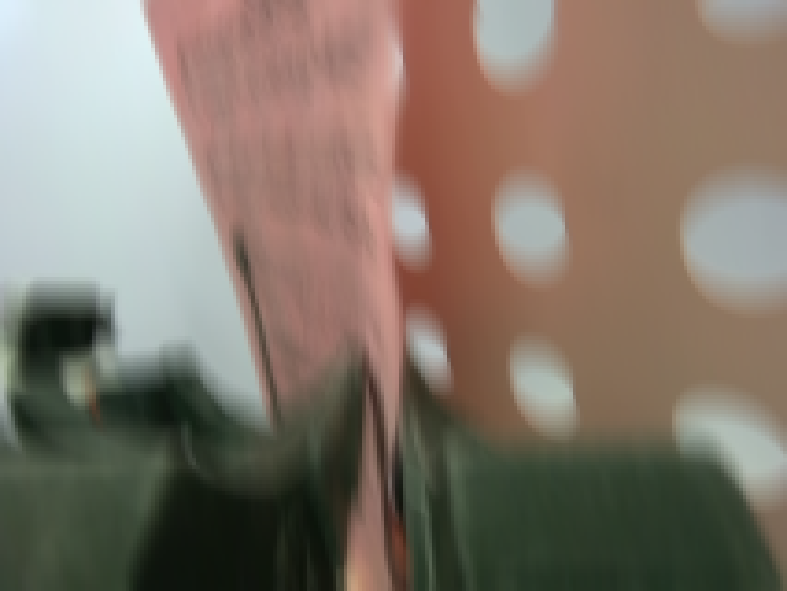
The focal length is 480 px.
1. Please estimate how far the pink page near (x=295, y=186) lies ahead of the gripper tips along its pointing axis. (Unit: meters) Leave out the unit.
0.040
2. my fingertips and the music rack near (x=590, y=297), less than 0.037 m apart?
No
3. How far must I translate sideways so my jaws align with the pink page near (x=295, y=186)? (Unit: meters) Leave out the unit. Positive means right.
-0.025
